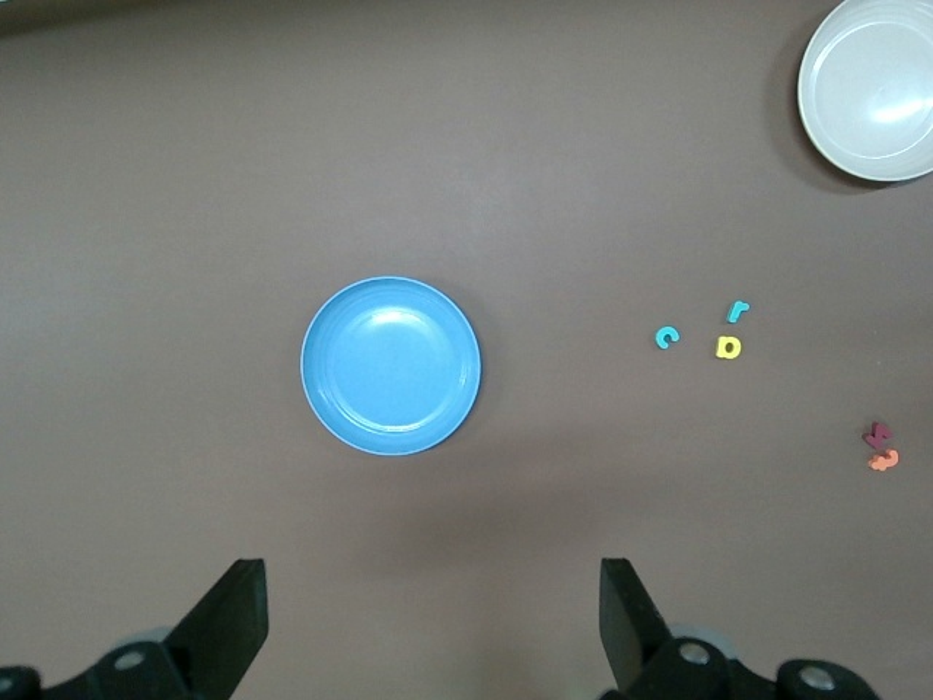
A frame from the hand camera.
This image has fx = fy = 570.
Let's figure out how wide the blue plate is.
7.9 in
